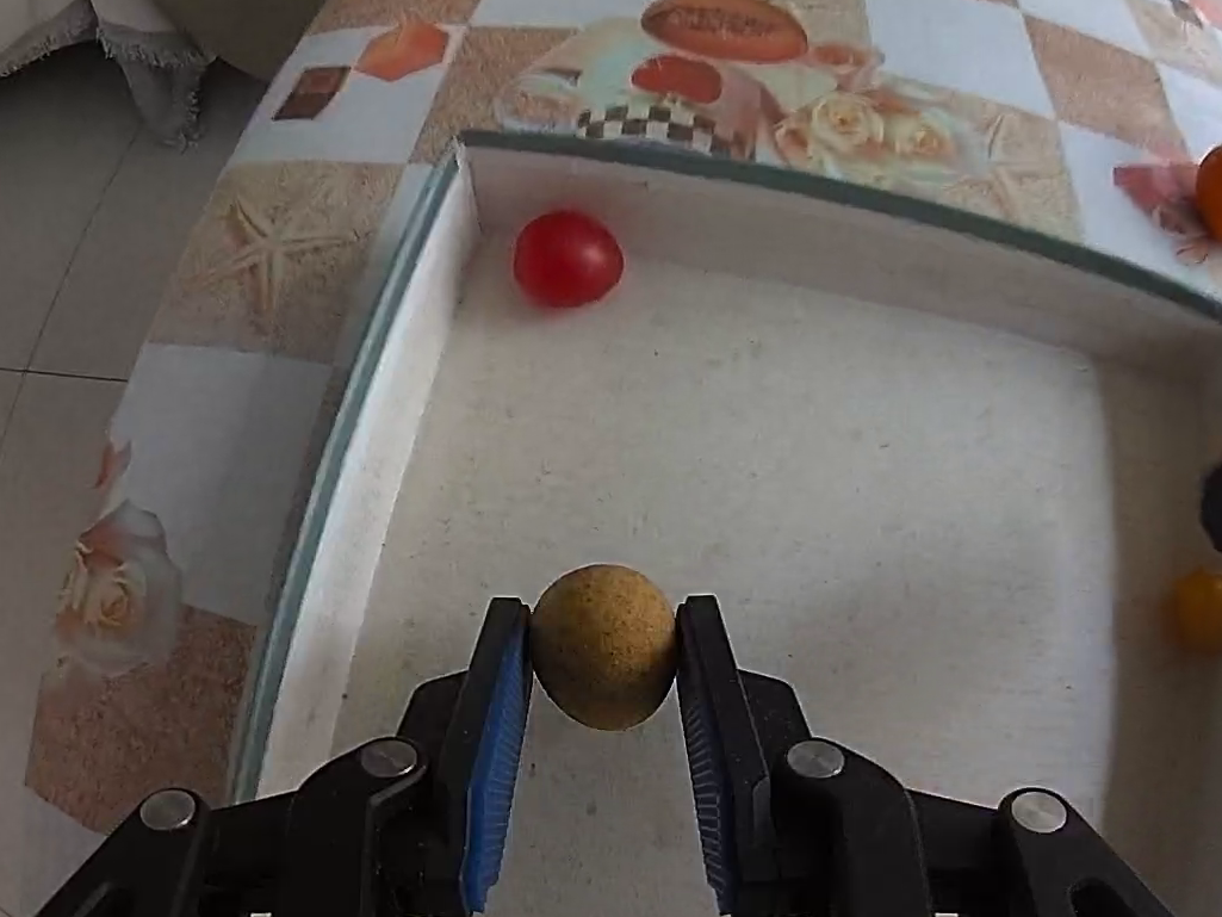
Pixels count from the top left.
Prompt: Determine the physical width of the red cherry tomato near [568, 258]. Tell me briefly.
Response: The physical width of the red cherry tomato near [568, 258] comes out to 2.4 centimetres.

